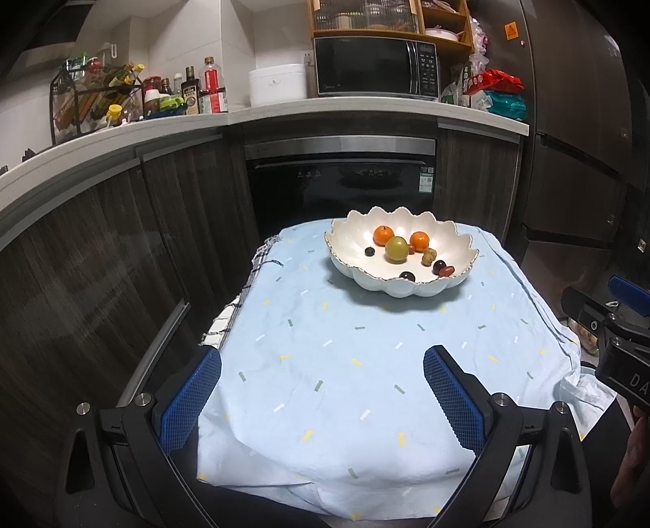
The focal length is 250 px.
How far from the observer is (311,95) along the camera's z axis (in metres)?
0.79

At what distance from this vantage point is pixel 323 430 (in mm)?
226

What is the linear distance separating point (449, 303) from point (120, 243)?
1.811ft

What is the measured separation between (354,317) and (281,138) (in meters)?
0.57

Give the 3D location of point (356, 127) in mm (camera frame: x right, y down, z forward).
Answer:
(98, -424, 606)

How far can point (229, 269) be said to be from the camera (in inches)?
28.59

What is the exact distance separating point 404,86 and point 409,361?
2.847ft

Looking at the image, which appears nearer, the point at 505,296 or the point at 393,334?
the point at 393,334

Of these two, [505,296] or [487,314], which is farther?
[505,296]

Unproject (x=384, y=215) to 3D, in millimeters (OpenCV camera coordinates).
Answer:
(145, -142, 545)

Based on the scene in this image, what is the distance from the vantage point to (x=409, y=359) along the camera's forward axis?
294 mm

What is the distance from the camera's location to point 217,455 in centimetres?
18.9

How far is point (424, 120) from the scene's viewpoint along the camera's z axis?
563 millimetres

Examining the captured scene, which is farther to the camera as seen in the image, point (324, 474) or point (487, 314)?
point (487, 314)

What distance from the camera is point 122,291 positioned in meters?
0.31

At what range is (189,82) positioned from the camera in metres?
0.57

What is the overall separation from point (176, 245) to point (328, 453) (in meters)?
0.48

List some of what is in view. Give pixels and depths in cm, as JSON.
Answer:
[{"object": "oven", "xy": [341, 182], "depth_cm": 71.4}, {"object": "light blue cloth", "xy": [345, 358], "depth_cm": 30.6}, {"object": "white scalloped bowl", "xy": [454, 240], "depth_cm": 45.4}, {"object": "small tan fruit", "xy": [428, 256], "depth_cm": 44.4}, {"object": "white container", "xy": [278, 85], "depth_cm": 71.1}, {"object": "microwave", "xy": [376, 67], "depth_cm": 61.2}]
